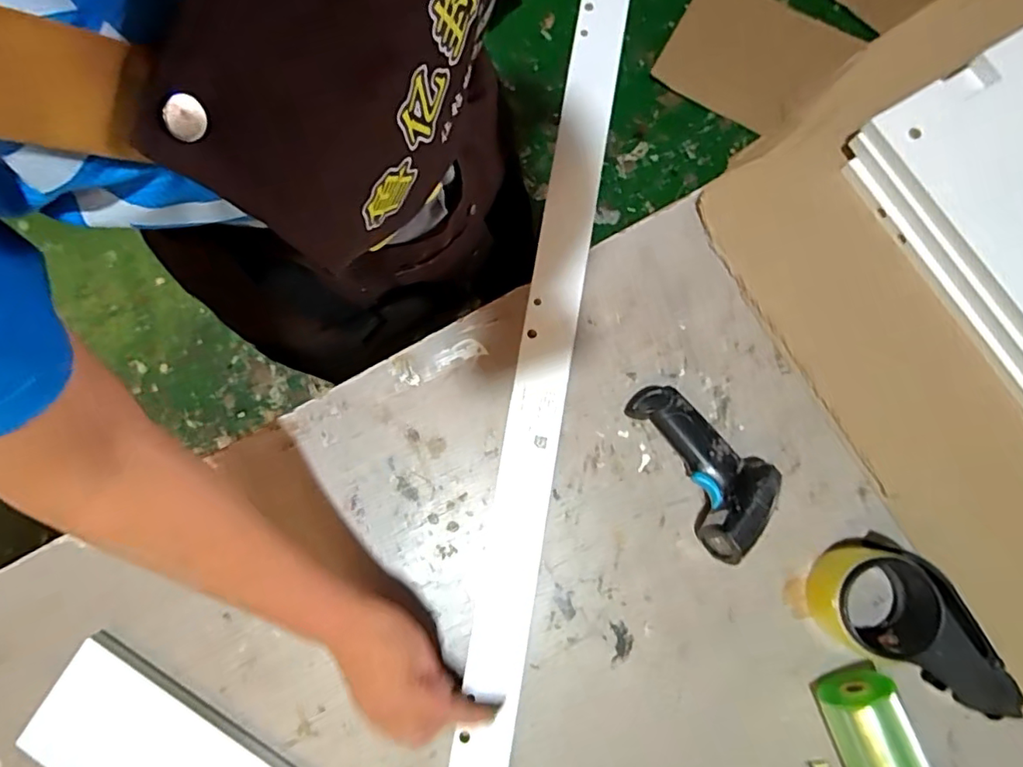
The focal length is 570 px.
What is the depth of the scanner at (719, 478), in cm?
50.3
